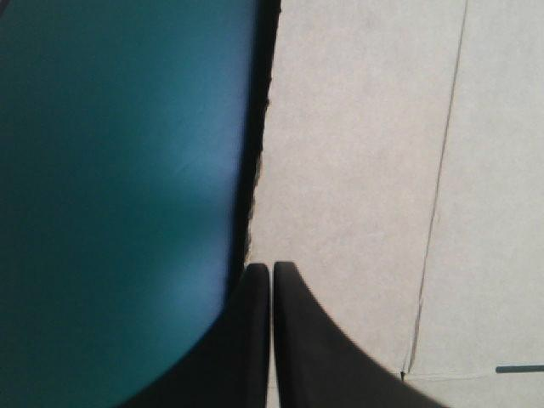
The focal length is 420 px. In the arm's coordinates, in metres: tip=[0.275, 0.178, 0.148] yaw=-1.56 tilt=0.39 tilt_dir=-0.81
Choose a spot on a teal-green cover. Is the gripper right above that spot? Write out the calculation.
Teal-green cover: at (111, 188)
Where the gripper would land: (227, 239)
Error right in the image ≈ -0.046 m
Error up in the image ≈ 0.025 m
Image right, in the arm's axes = (cos(yaw), sin(yaw)) = (cos(-1.56), sin(-1.56)) = (0.011, -1.000)
Image up, in the arm's axes = (-sin(yaw), cos(yaw)) = (1.000, 0.011)
Move = error right * image right + error up * image up = -0.046 * (0.011, -1.000) + 0.025 * (1.000, 0.011) = (0.024, 0.046) m
Target = tip + move = (0.275, 0.178) + (0.024, 0.046) = (0.299, 0.224) m
Length of the move = sqrt(0.024^2 + 0.046^2) = 0.052 m
Lined up (within 0.02 m)? 0.052 >= 0.02, so no
